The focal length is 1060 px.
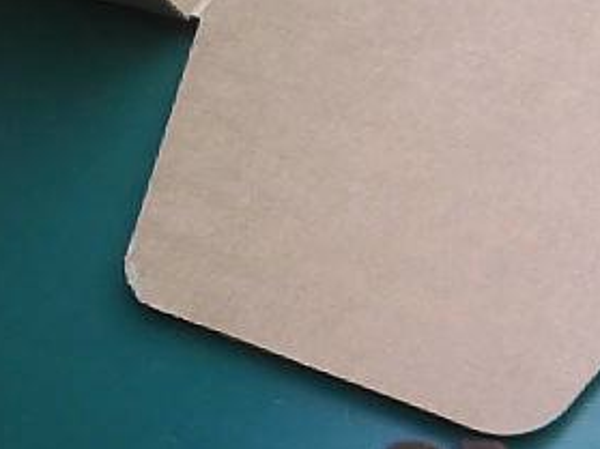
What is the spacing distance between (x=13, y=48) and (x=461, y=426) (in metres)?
0.188

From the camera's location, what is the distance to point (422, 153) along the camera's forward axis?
30.6 centimetres

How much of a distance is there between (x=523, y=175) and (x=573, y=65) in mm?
46

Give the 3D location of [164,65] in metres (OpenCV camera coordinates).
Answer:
(-0.041, -0.049, 0.336)

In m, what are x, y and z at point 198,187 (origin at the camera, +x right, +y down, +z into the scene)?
(-0.028, -0.010, 0.307)

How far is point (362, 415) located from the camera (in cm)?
26.1

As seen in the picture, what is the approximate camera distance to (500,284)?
0.277m

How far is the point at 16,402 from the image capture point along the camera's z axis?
0.275 meters

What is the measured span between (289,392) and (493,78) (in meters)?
0.118

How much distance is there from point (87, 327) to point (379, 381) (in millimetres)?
78

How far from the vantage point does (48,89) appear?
335mm

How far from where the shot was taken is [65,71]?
0.338 metres

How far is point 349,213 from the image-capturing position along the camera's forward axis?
11.65 inches

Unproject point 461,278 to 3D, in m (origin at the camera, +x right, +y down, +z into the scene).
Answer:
(0.043, 0.014, 0.279)

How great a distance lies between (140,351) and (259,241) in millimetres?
43

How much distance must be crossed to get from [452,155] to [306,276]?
0.057 metres

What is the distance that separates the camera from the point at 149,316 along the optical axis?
28.5 centimetres

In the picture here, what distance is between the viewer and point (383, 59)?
0.329 metres
